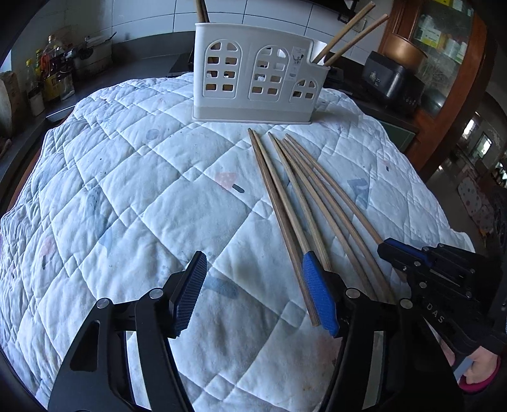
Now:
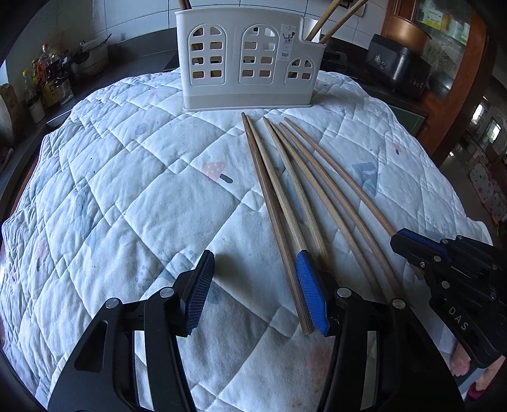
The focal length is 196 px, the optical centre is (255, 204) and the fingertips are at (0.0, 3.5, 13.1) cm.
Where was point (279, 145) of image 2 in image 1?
[283, 159]
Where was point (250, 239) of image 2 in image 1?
[262, 242]
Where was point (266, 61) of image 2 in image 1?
[275, 80]
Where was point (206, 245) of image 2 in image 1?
[222, 247]
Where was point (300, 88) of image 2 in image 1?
[302, 106]
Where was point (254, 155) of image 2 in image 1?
[262, 168]
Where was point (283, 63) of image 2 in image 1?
[289, 83]
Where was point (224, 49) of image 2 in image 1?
[238, 65]
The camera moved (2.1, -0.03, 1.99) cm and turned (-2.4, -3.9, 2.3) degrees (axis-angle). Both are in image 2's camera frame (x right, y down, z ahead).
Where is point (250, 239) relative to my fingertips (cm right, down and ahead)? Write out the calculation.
In image 1: (262, 242)
Lens distortion: small
Corrected for the turn = (262, 242) rotated by (2.4, 3.9, -2.3) degrees = (277, 233)
Disparity in x = 277 - 250 = 27 px
Pixels from centre = 277 - 255 = 22 px
Depth = (focal length · move right - pixels from centre · move ahead) / disparity = (196 · 2.1 - 22 · 1.99) / 27 = (411.6 - 43.78) / 27 = 367.82 / 27 = 13.6 cm
Right of the camera = (x - centre x) · depth / focal length = (250 - 255) · 13.6 / 196 = -0.3 cm
Down from the camera = (y - centre y) · depth / focal length = (239 - 204) · 13.6 / 196 = 2.4 cm
Offset = (right, down, depth) - fingertips = (-0.3, 2.4, 13.6) - (0.0, 3.5, 13.1) = (-0.3, -1.1, 0.5) cm
Would the fingertips close on that exact spot? maybe
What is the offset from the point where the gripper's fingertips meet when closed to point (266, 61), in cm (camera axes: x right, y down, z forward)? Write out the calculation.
In image 1: (275, 80)
Lens distortion: large, but it mostly cancels out here
Corrected for the turn = (275, 80) rotated by (2.4, 3.9, -2.3) degrees = (284, 66)
Disparity in x = 284 - 266 = 18 px
Pixels from centre = 284 - 255 = 29 px
Depth = (focal length · move right - pixels from centre · move ahead) / disparity = (196 · 2.1 - 29 · 1.99) / 18 = (411.6 - 57.71) / 18 = 353.89 / 18 = 19.7 cm
Right of the camera ≈ 1.3 cm
Down from the camera ≈ -18.0 cm
Offset = (right, down, depth) - fingertips = (1.3, -18.0, 19.7) - (0.0, 3.5, 13.1) = (1.3, -21.5, 6.6) cm
Would the fingertips close on that exact spot? no
